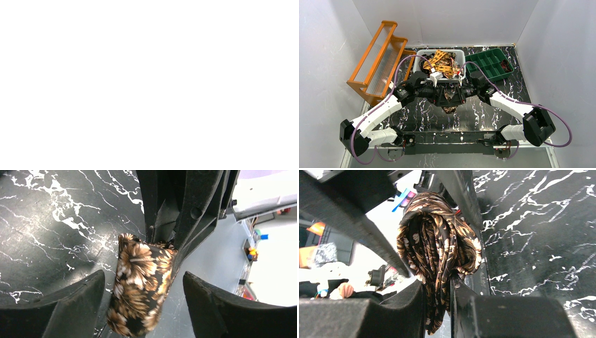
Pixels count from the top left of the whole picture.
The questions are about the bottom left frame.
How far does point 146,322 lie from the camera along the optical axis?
0.106m

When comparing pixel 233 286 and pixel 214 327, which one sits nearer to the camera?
pixel 214 327

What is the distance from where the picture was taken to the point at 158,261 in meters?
0.097

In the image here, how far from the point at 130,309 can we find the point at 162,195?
9.8cm

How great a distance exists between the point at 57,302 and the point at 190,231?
104 mm

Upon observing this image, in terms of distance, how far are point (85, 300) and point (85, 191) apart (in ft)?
0.894

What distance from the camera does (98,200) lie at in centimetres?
32.1

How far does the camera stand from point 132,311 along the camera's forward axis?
0.346 ft

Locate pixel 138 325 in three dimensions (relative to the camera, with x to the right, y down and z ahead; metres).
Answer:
(-0.005, 0.050, 0.107)

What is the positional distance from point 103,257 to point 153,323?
0.790 feet

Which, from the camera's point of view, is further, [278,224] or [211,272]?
[278,224]

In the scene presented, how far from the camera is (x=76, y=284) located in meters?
0.105

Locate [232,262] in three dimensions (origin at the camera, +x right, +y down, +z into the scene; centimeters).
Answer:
(39.3, 3.4, 67.9)

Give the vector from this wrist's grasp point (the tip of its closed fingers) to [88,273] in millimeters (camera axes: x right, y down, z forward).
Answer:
(-114, 20, 159)

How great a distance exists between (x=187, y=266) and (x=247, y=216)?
0.457 m

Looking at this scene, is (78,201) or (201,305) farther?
(78,201)

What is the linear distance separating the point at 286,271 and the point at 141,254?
252.6cm

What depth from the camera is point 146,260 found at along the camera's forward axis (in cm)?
9.7

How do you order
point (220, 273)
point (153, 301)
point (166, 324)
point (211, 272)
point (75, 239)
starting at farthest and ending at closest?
point (220, 273) > point (211, 272) > point (166, 324) > point (75, 239) > point (153, 301)

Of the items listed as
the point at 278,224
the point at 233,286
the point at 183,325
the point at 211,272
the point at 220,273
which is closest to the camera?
the point at 183,325

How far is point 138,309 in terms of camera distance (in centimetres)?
10.4

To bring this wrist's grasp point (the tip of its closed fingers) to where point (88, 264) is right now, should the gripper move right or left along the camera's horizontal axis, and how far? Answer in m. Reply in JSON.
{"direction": "left", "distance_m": 0.114}

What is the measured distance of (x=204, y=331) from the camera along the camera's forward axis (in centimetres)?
9.5

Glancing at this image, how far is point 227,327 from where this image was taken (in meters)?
0.068

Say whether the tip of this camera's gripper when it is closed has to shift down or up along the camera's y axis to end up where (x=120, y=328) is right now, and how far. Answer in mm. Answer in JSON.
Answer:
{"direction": "down", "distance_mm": 36}

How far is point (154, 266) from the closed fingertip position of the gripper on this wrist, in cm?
5.4

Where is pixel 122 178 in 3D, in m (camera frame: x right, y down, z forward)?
(-0.055, -0.182, 0.355)
